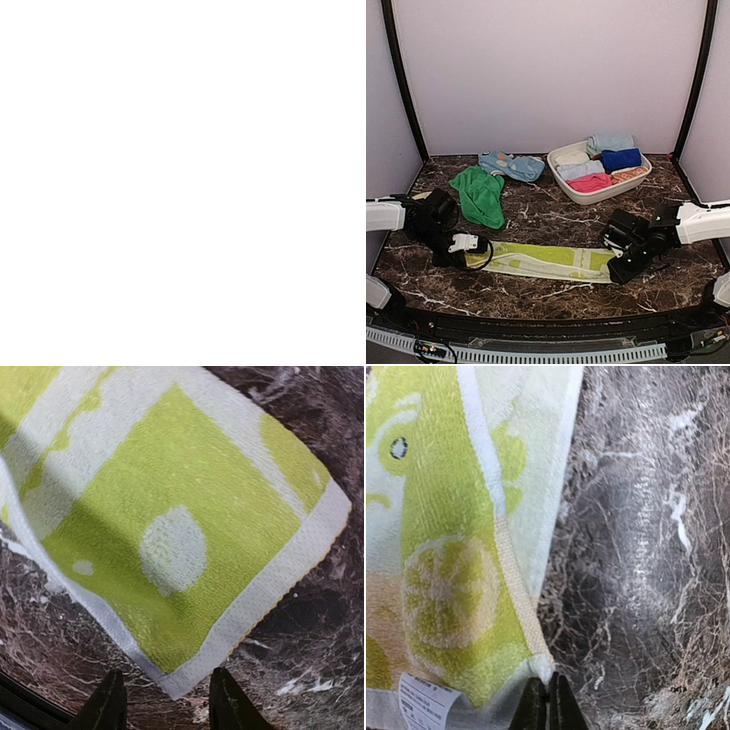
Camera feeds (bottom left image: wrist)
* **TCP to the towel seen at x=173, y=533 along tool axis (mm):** 40
